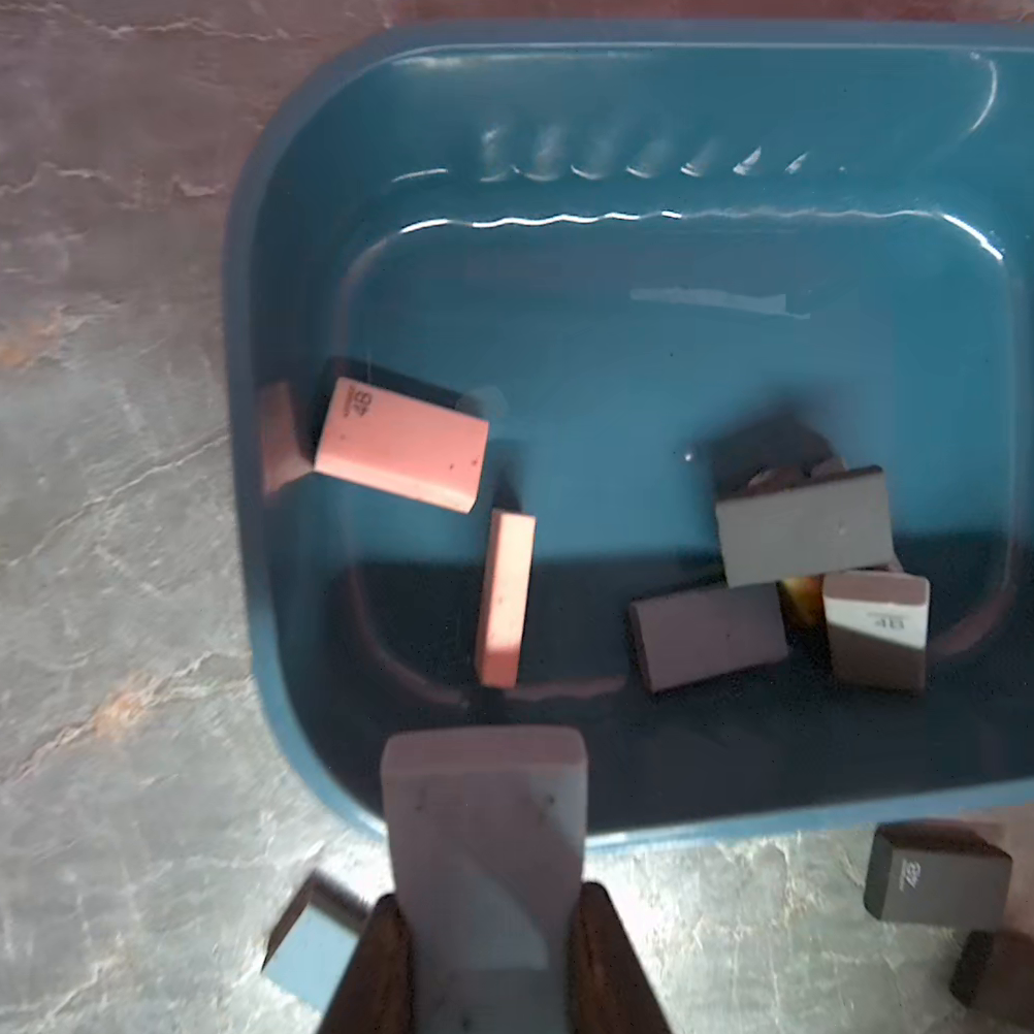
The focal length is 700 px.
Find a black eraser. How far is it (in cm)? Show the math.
Position in the image: (940, 875)
Opposite edges: (868, 867), (1009, 881)
Apparent size = sqrt((1009 - 868)^2 + (881 - 867)^2) = 142 px
Actual size: about 4.8 cm
Distance = focal length * actual size / apparent size = 700 * 4.8 / 142 = 23.7 cm
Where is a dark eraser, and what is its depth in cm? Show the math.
Position in the image: (706, 634)
Opposite edges: (635, 649), (781, 618)
Apparent size = sqrt((781 - 635)^2 + (649 - 618)^2) = 149 px
Actual size: about 4.6 cm
Distance = focal length * actual size / apparent size = 700 * 4.6 / 149 = 21.6 cm
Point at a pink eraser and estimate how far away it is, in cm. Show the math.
Position in the image: (396, 445)
Opposite edges: (326, 423), (481, 467)
Apparent size = sqrt((481 - 326)^2 + (467 - 423)^2) = 161 px
Actual size: about 4.4 cm
Distance = focal length * actual size / apparent size = 700 * 4.4 / 161 = 19.1 cm
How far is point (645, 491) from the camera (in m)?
0.215
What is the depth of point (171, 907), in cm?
20.9
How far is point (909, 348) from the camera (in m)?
0.221
